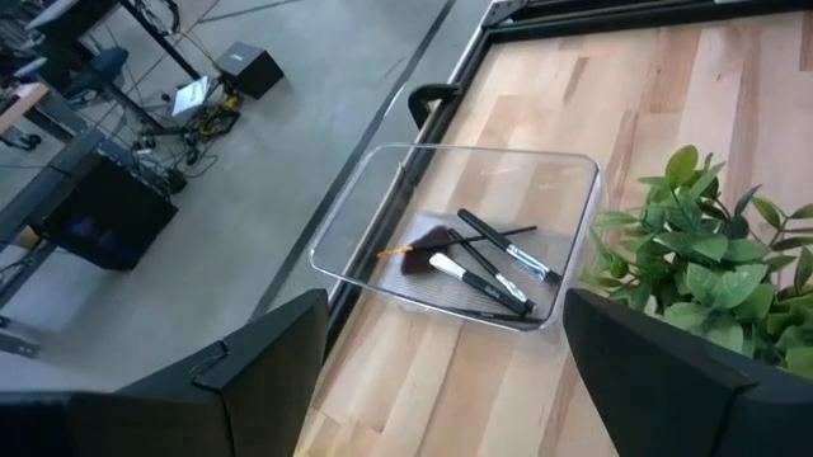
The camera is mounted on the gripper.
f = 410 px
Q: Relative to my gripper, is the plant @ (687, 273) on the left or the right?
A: right
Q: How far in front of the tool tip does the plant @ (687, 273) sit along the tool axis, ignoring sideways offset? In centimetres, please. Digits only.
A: 9.4
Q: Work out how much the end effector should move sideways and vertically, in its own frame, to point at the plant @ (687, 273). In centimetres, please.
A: 13.2 to the right and 3.6 down
